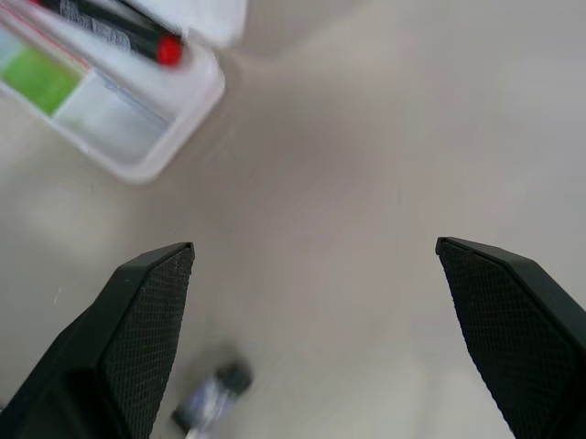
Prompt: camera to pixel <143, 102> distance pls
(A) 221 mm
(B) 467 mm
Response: (A)

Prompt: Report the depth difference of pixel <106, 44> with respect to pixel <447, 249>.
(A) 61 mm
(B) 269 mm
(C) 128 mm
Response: (C)

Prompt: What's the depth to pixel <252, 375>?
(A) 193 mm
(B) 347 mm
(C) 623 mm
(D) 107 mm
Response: (A)

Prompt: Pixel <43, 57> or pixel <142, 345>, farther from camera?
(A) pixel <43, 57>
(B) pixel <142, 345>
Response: (A)

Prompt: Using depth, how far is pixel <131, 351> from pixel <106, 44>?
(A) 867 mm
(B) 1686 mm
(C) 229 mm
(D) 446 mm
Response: (C)

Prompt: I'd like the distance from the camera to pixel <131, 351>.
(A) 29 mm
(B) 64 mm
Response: (B)

